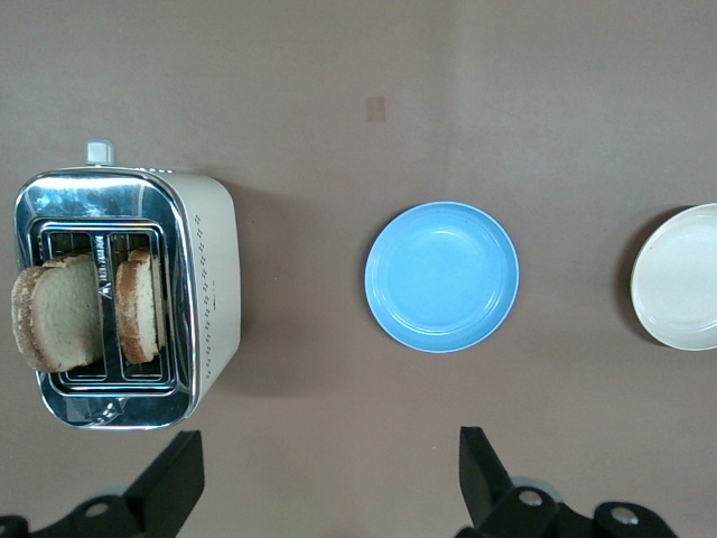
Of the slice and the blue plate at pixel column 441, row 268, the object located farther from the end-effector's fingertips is the blue plate.
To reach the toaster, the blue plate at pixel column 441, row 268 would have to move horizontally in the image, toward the left.
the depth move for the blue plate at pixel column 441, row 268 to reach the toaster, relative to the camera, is closer
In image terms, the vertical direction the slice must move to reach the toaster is up.
